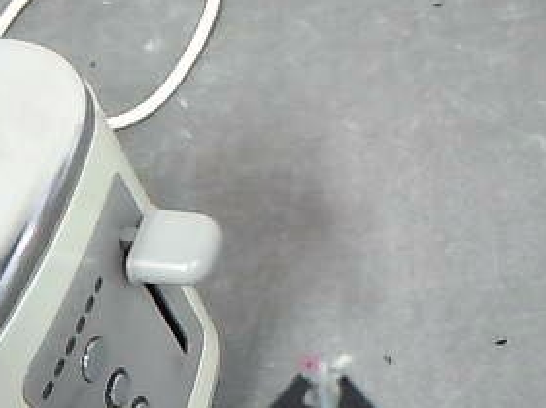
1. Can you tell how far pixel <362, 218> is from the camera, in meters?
0.452
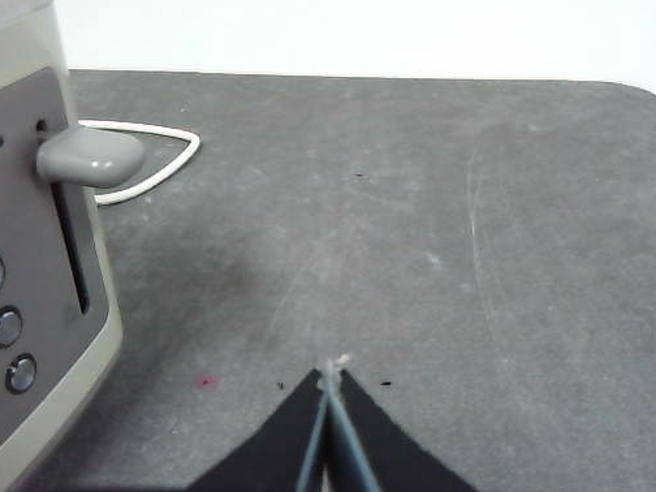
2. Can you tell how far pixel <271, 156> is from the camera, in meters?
0.519
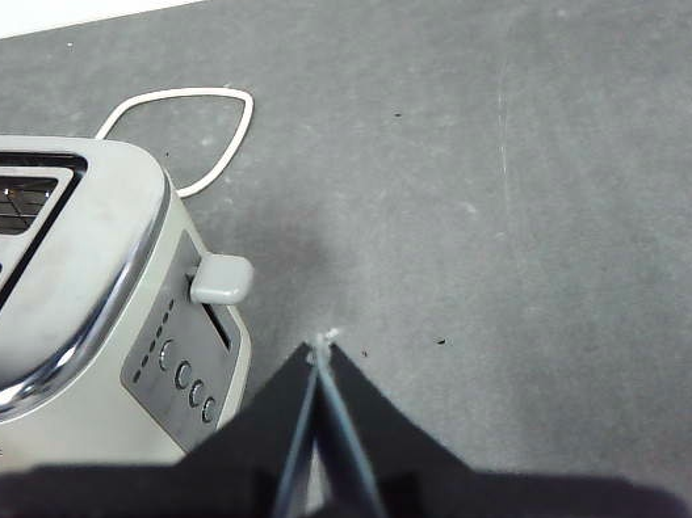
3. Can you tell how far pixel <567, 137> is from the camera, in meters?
0.501
